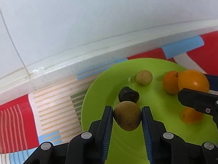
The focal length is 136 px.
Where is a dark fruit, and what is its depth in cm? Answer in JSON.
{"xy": [128, 94], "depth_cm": 19.8}
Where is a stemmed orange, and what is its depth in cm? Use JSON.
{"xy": [170, 82], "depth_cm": 21.2}
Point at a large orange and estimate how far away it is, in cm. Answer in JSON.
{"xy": [193, 80], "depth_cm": 12.6}
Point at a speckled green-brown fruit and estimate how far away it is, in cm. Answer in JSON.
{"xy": [128, 115], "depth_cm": 11.1}
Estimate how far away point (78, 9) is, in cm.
17.7
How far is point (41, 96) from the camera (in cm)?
20.4
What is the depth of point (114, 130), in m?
0.181
